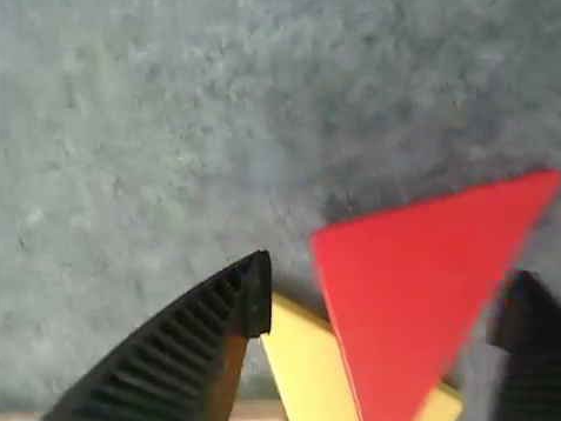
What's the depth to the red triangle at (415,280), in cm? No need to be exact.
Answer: around 15 cm
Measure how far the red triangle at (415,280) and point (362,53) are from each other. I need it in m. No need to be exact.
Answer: around 0.06 m
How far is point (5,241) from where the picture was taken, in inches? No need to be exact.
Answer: around 7 in
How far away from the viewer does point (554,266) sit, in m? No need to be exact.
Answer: around 0.15 m
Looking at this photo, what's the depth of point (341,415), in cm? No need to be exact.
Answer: around 16 cm
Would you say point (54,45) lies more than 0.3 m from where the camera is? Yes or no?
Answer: no
